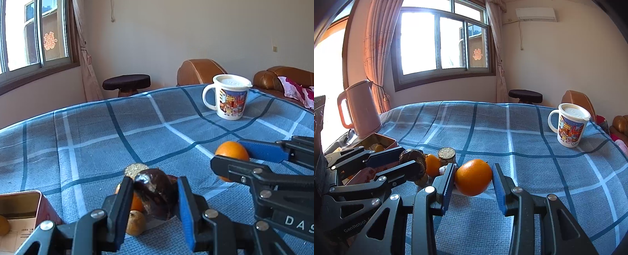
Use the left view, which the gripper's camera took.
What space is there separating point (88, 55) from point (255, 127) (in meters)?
2.287

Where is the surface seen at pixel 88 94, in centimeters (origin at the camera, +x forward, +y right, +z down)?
(221.7, -94.6, -47.0)

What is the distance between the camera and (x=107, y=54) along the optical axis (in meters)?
2.266

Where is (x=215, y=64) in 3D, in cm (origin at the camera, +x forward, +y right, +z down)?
(136.4, 51.0, -55.5)

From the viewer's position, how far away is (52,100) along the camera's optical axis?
151.2cm

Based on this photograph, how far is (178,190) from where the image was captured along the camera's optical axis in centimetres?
11.3

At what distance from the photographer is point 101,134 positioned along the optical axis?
0.332 m

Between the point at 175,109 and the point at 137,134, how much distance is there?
0.123 m

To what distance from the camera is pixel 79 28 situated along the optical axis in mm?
1801

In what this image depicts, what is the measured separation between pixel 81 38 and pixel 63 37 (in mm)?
258

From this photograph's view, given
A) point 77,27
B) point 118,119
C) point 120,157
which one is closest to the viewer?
point 120,157

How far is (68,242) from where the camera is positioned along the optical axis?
0.059 metres

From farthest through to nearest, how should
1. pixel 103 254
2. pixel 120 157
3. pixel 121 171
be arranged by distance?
pixel 120 157 > pixel 121 171 > pixel 103 254

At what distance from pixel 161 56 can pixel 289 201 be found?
2.437m

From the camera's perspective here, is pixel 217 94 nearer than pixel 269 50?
Yes

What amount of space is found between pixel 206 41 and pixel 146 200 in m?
2.496

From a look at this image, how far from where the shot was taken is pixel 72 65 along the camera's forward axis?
73.85 inches

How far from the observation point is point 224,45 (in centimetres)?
213.5

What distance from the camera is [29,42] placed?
1.175 metres

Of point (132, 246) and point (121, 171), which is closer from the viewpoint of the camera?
point (132, 246)

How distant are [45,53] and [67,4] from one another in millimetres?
831

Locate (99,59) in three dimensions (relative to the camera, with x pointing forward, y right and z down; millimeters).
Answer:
(2289, -840, -1006)

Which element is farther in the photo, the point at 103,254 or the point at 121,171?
the point at 121,171
